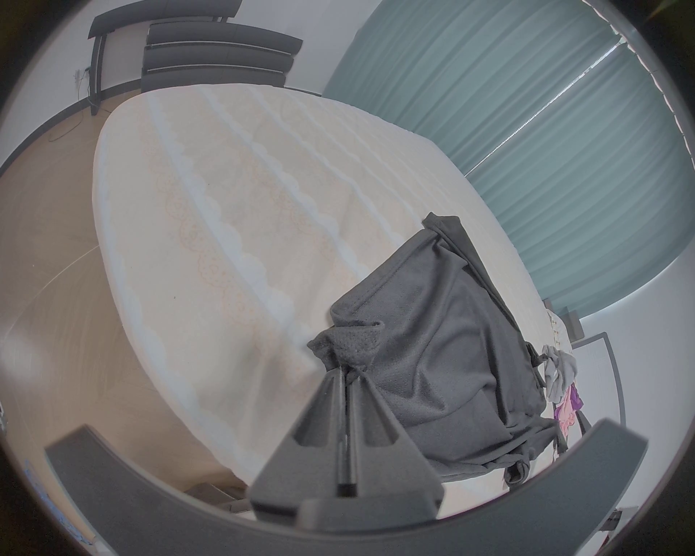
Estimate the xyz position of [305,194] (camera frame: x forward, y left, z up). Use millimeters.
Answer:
(164, 39, 78)

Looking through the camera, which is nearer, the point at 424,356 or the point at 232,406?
the point at 232,406

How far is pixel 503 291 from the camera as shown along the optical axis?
1.211 ft

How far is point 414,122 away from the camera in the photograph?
1.236 meters

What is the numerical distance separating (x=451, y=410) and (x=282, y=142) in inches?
12.84

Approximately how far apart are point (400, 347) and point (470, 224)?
450mm

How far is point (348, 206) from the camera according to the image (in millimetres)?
188

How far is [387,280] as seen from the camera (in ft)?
0.543

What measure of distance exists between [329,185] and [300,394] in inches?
7.46

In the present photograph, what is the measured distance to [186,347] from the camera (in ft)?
0.256

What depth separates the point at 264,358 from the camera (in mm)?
97

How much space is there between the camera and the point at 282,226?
0.137 m

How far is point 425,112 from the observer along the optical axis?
1134mm

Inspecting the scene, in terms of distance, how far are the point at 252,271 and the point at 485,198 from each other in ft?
5.639

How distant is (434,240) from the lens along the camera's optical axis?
23.8 cm

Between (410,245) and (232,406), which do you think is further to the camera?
(410,245)

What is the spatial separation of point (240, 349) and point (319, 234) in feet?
0.341

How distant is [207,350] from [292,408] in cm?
5.7

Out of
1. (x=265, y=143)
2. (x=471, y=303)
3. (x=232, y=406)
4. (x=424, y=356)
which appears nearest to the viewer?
(x=232, y=406)

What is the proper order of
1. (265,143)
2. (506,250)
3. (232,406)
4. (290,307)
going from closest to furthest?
1. (232,406)
2. (290,307)
3. (265,143)
4. (506,250)

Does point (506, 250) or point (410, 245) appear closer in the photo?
point (410, 245)

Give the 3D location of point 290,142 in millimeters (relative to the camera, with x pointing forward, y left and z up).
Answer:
(191, 69, 165)

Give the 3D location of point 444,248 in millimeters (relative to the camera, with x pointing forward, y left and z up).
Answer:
(230, -129, 39)
